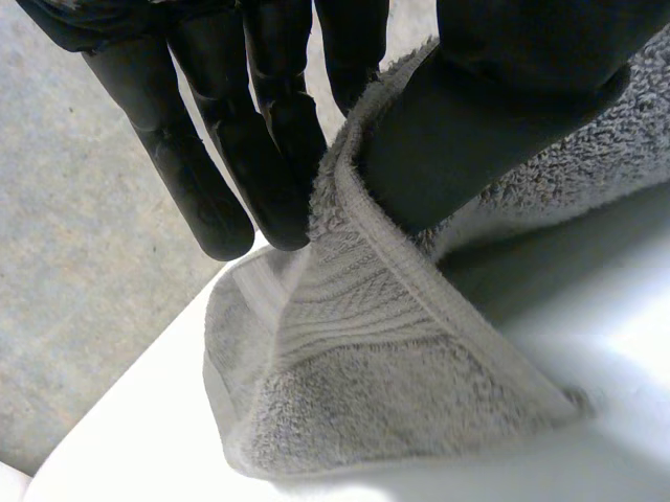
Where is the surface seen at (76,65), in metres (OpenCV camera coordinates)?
(-0.372, -0.272, 0.585)

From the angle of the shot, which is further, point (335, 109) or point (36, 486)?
point (335, 109)

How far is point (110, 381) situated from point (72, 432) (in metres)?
0.08

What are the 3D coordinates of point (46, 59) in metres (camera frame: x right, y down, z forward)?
(-0.405, -0.274, 0.569)

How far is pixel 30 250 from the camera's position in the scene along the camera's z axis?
582 mm

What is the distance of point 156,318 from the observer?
66.0 centimetres

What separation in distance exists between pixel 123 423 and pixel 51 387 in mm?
202

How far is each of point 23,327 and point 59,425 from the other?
158 mm

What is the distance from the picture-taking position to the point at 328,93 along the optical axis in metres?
0.75

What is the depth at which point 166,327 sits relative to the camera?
666 mm

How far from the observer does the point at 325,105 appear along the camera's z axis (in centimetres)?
75.2

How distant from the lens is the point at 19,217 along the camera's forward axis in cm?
57.3

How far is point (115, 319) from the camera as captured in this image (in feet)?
2.09

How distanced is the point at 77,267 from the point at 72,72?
281 mm

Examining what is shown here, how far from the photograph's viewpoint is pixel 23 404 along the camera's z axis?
1.952 feet

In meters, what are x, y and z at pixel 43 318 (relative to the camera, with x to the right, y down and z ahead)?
(-0.428, 0.094, 0.595)

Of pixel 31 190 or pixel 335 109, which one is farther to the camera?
pixel 335 109

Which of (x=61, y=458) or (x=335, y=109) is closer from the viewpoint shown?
(x=61, y=458)

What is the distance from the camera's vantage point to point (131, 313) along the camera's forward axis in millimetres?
644

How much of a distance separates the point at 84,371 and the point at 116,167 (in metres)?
0.32

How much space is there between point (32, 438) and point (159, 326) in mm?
234
